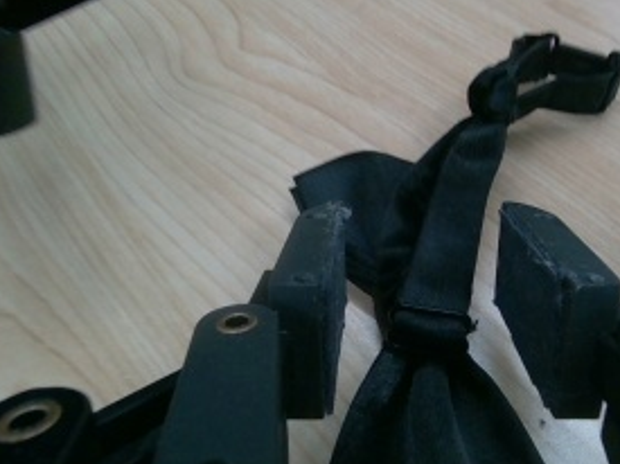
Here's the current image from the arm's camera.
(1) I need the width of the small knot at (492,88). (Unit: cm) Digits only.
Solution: 1.1
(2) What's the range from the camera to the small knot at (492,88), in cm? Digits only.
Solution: 11.2
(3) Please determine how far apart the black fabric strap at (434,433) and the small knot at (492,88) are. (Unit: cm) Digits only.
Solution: 7.4
